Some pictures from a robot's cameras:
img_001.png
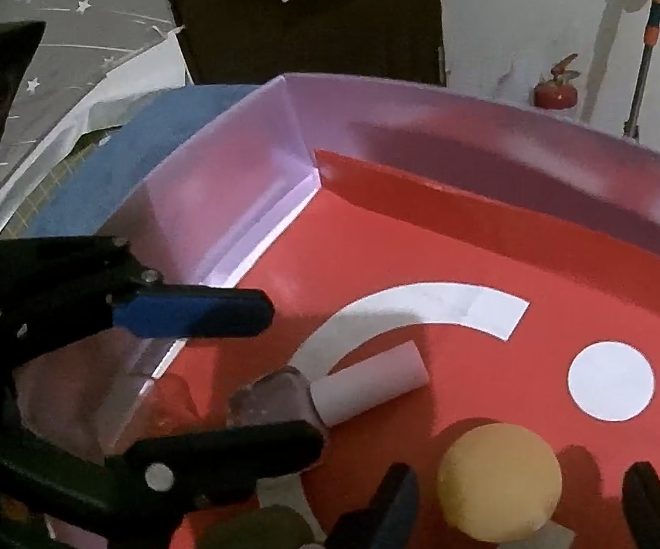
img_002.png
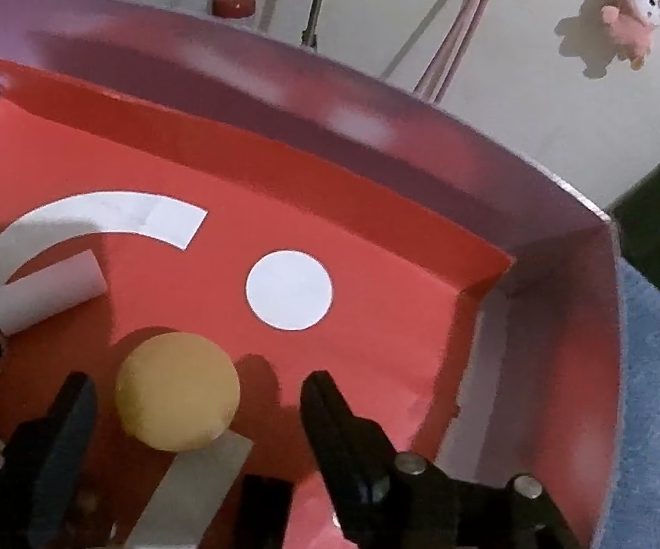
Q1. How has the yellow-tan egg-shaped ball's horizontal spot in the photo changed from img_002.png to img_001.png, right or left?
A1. right

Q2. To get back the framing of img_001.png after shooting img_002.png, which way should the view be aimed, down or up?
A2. up

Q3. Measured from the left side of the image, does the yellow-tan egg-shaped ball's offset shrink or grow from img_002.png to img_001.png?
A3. grow

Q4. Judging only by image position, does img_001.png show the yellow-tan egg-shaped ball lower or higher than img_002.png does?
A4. lower

